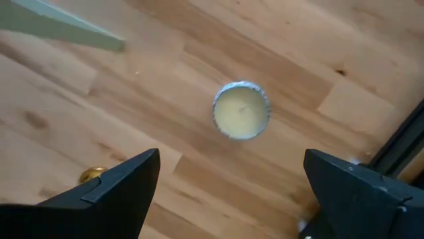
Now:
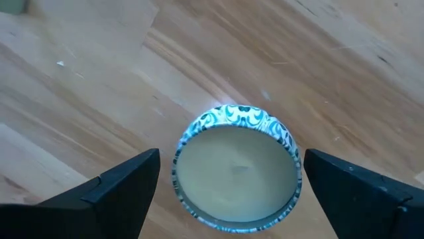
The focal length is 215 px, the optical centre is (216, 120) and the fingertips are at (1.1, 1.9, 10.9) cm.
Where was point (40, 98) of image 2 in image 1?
[125, 93]
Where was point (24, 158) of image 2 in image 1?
[115, 129]
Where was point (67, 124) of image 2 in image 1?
[140, 106]
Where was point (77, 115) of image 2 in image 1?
[145, 100]
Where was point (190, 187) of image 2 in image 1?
[221, 123]
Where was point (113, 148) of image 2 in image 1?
[166, 116]
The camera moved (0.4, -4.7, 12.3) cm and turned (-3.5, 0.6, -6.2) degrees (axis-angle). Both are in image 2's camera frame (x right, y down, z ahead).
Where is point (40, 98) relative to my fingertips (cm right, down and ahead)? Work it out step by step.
Match in image 1: (125, 93)
Lens distortion: small
Without the rotation = (125, 93) rotated by (3.5, -0.6, 6.2) degrees = (126, 69)
Disparity in x = 126 - 40 = 86 px
Pixels from centre = 126 - 216 = -90 px
Depth = (focal length * move right - pixels from centre * move ahead) / disparity = (215 * 0.4 - (-90) * 12.3) / 86 = (86 - (-1107)) / 86 = 1193 / 86 = 13.9 cm
Right of the camera ≈ -11.6 cm
Down from the camera ≈ -1.4 cm
Offset = (right, down, depth) - fingertips = (-11.6, -1.4, 13.9) - (1.1, 1.9, 10.9) = (-12.7, -3.3, 3.0) cm
Between the fingers? no
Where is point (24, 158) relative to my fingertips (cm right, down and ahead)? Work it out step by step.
Match in image 1: (115, 129)
Lens distortion: small
Without the rotation = (115, 129) rotated by (3.5, -0.6, 6.2) degrees = (112, 105)
Disparity in x = 112 - 24 = 88 px
Pixels from centre = 112 - 216 = -104 px
Depth = (focal length * move right - pixels from centre * move ahead) / disparity = (215 * 0.4 - (-104) * 12.3) / 88 = (86 - (-1279.2)) / 88 = 1365.2 / 88 = 15.5 cm
Right of the camera ≈ -14.0 cm
Down from the camera ≈ 2.8 cm
Offset = (right, down, depth) - fingertips = (-14.0, 2.8, 15.5) - (1.1, 1.9, 10.9) = (-15.1, 0.9, 4.6) cm
Between the fingers? no
